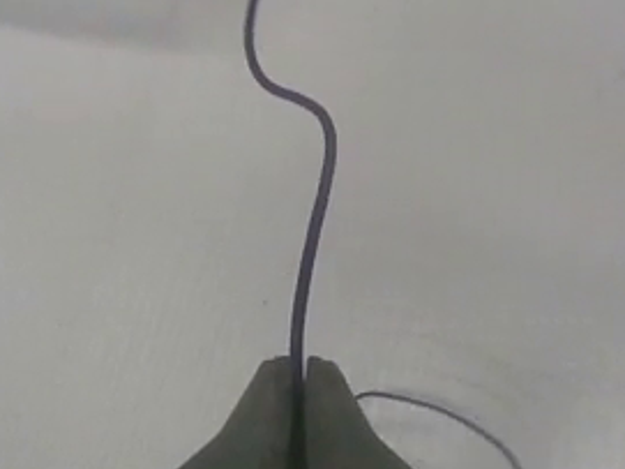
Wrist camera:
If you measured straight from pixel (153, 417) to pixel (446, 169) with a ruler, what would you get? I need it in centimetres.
16.9 cm.

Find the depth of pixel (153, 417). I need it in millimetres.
398 mm.

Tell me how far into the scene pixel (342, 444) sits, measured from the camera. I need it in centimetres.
10.5 cm.

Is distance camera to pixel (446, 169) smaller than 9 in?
No.

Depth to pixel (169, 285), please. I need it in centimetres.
40.9 cm.

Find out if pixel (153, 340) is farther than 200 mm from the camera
Yes.

